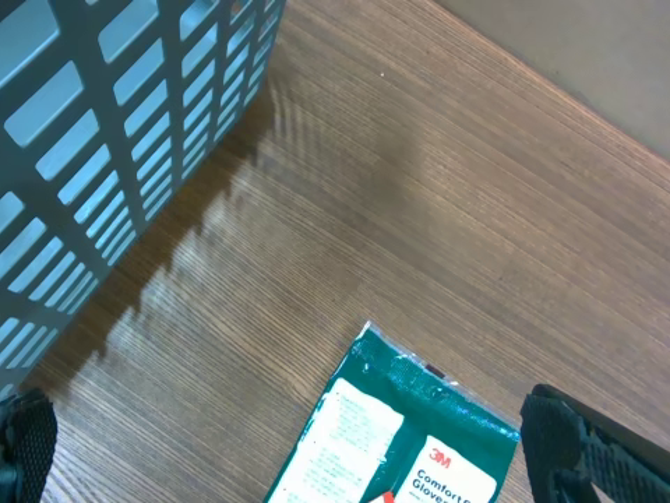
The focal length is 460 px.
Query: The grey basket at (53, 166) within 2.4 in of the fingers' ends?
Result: No.
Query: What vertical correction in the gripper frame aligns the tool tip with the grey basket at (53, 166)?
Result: 1.3 in up.
